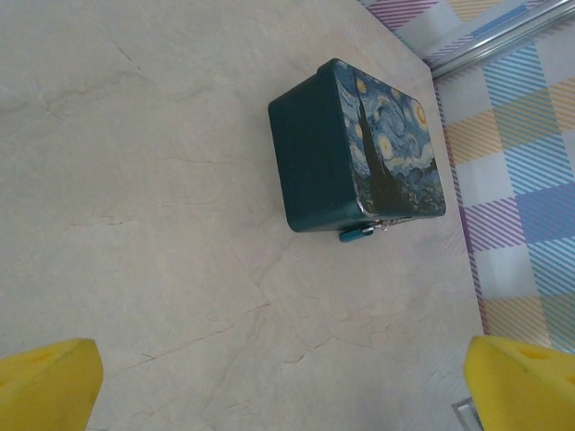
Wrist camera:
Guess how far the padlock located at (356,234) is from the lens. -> I'd estimate 35.4 cm.
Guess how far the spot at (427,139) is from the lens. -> I'd estimate 39.4 cm.
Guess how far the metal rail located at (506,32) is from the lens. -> I'd estimate 67.3 cm.
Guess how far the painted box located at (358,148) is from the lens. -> I'd estimate 28.0 cm.
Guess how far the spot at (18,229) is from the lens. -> I'd estimate 17.2 cm.
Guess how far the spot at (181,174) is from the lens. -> I'd estimate 24.8 cm.
